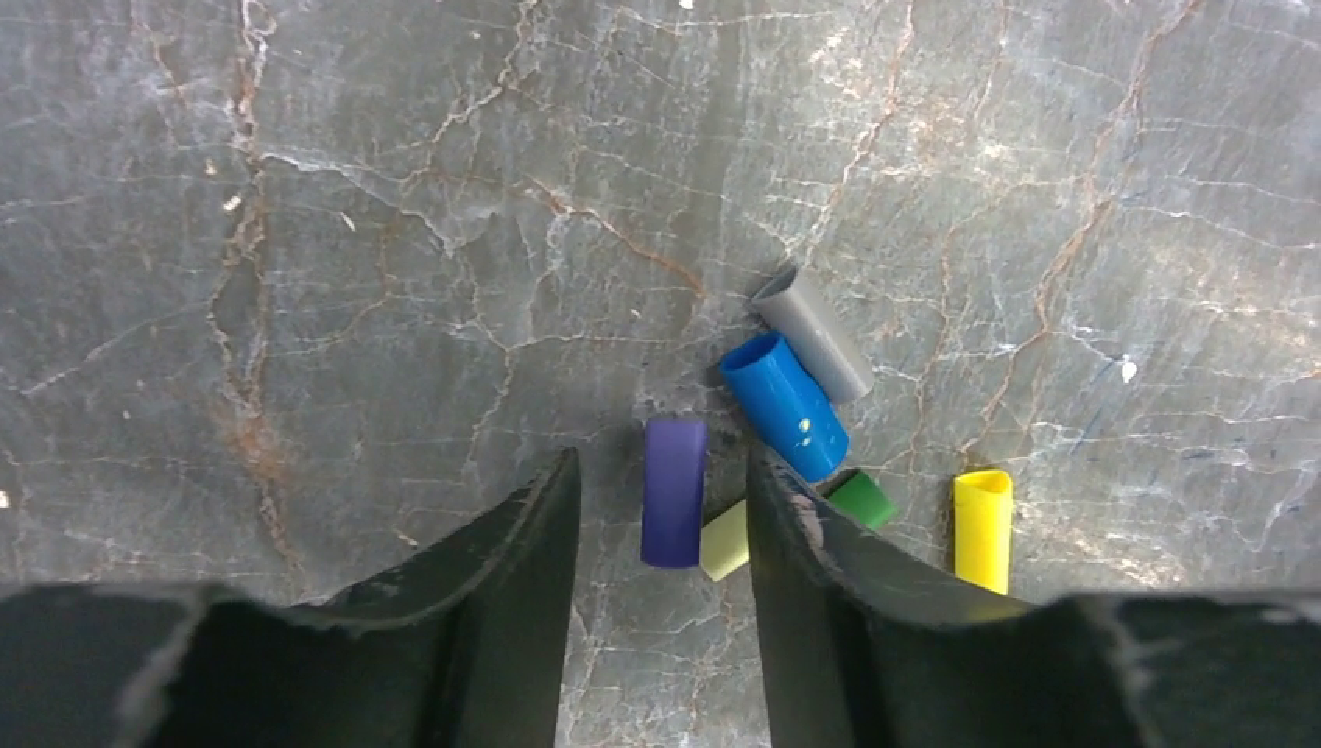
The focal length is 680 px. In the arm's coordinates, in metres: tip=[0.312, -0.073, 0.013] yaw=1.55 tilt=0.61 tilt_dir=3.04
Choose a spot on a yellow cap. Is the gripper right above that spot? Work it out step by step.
Yellow cap: pixel (983, 490)
Going straight down, the gripper lands at: (662, 460)
Gap right in the picture ≈ 0.075 m
Gap up in the picture ≈ -0.010 m
Picture right, in the arm's axes = (cos(yaw), sin(yaw)) = (cos(1.55), sin(1.55)) = (0.021, 1.000)
Picture up, in the arm's axes = (-sin(yaw), cos(yaw)) = (-1.000, 0.021)
Move = gap right * picture right + gap up * picture up = 0.075 * (0.021, 1.000) + (-0.010) * (-1.000, 0.021) = (0.012, 0.075) m
Goal = tip + move = (0.312, -0.073) + (0.012, 0.075) = (0.324, 0.002) m
Distance to move = sqrt(0.012^2 + 0.075^2) = 0.076 m
Lined up (within 0.02 m)? 0.076 >= 0.02, so no
